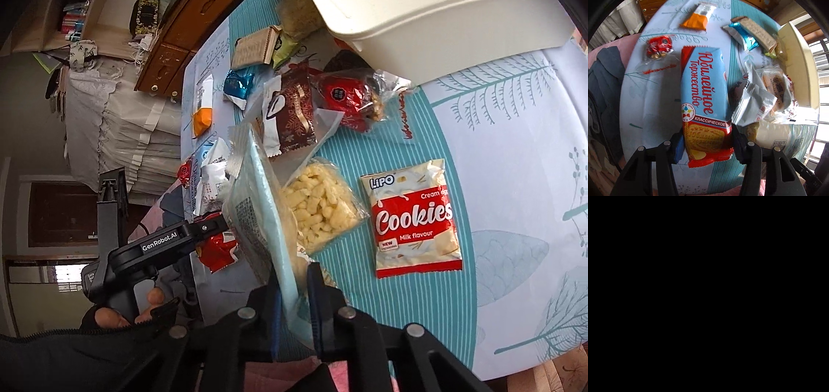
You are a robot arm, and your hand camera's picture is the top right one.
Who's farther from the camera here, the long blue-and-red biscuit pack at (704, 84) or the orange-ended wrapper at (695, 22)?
orange-ended wrapper

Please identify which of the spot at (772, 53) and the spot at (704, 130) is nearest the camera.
spot at (704, 130)

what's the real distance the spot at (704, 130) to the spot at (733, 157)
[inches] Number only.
4.9

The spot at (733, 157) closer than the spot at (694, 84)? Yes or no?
no

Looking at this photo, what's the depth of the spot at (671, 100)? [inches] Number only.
5.5

